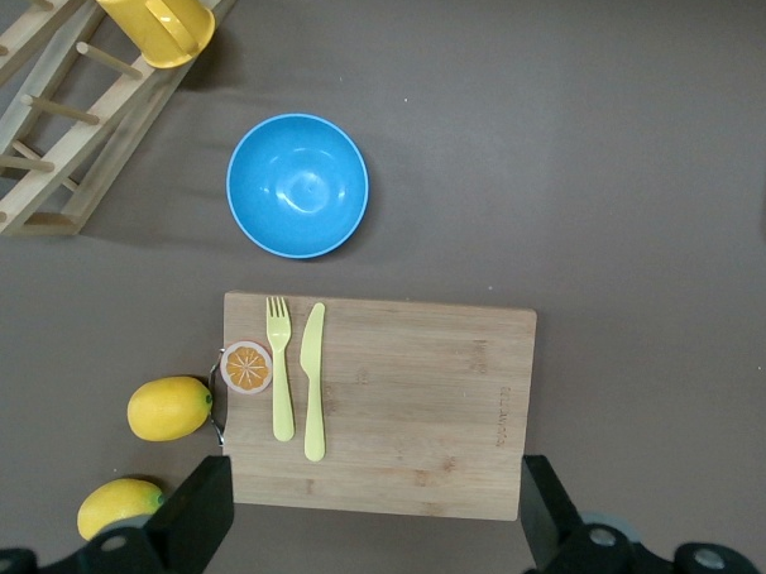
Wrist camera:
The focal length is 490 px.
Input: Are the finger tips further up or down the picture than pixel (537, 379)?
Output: Down.
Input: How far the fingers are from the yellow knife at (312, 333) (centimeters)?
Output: ~36.6 centimeters.
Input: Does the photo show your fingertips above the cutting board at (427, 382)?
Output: No.
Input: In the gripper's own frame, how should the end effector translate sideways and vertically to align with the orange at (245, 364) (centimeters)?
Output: Left 16.5 centimeters, down 5.9 centimeters.
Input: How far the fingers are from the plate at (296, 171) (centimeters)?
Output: ~39.2 centimeters.
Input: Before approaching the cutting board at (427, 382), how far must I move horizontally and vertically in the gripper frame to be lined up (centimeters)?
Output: Right 3.0 centimeters, down 7.7 centimeters.
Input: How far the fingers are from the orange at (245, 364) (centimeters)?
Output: ~39.6 centimeters.
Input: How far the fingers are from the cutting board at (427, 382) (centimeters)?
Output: ~36.5 centimeters.
